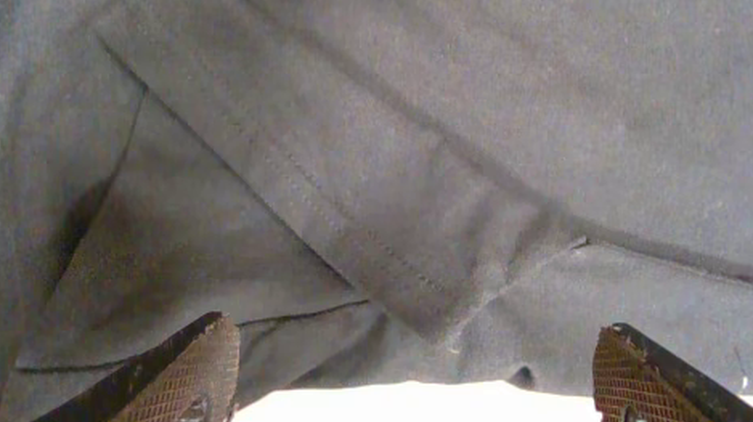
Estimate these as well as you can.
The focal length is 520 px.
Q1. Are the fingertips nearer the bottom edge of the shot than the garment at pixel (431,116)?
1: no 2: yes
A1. 2: yes

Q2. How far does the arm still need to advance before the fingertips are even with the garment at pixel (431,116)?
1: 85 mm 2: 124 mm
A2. 2: 124 mm

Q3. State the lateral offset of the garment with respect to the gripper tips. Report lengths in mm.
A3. Right 5 mm.

